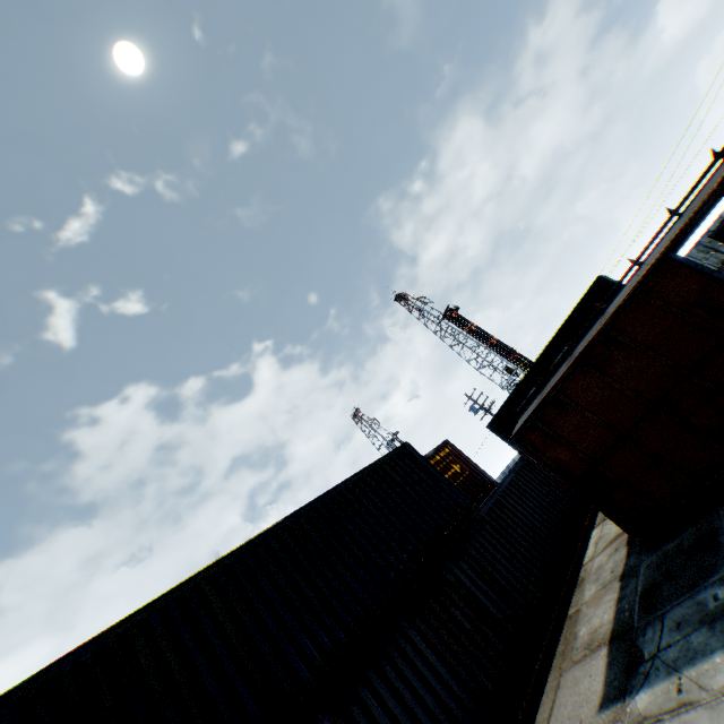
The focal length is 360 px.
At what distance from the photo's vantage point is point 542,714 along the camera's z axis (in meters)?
6.82

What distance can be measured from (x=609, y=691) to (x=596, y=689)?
38 centimetres

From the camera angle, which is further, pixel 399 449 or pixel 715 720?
pixel 399 449

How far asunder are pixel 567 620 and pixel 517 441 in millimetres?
4421

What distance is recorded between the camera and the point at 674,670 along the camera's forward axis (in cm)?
490

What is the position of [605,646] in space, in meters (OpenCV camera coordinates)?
(4.48, 5.23, 6.66)

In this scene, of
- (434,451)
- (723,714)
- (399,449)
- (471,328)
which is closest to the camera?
(723,714)

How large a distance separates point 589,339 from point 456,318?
53.6 meters

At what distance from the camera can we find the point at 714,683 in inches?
167

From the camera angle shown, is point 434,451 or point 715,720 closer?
point 715,720

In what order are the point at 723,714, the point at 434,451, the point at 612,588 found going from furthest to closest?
the point at 434,451
the point at 612,588
the point at 723,714

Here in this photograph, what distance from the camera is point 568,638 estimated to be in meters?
8.09

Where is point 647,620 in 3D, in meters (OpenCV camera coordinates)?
(4.86, 4.40, 6.16)

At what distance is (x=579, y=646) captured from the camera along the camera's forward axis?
7438 millimetres

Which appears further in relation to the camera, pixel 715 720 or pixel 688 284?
pixel 688 284

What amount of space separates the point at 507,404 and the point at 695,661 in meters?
21.4

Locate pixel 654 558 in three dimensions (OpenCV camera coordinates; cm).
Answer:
(600, 403, 743)

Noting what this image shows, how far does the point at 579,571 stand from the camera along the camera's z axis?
1036 centimetres

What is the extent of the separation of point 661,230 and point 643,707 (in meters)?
8.41

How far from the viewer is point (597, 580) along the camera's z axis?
8.94m

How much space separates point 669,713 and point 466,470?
39.4 feet

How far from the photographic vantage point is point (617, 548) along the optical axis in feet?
30.7

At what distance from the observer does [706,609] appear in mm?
5207
